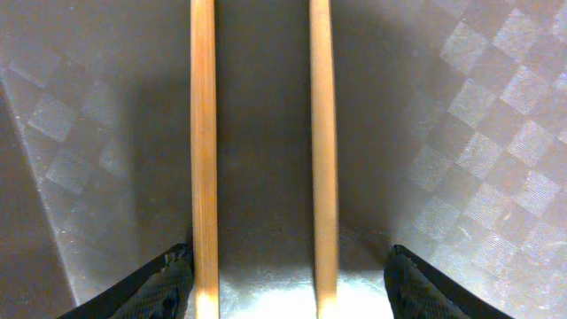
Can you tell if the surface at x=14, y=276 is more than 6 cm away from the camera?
yes
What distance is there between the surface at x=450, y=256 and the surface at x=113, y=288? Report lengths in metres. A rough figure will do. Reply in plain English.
Between the surface at x=450, y=256 and the surface at x=113, y=288, the distance is 0.10 m.
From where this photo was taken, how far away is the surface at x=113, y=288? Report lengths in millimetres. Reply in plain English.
The estimated depth of the surface at x=113, y=288 from the camera is 67 mm.
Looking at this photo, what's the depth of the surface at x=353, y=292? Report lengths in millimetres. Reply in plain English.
The camera is separated from the surface at x=353, y=292 by 100 mm.
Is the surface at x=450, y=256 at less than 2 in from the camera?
no
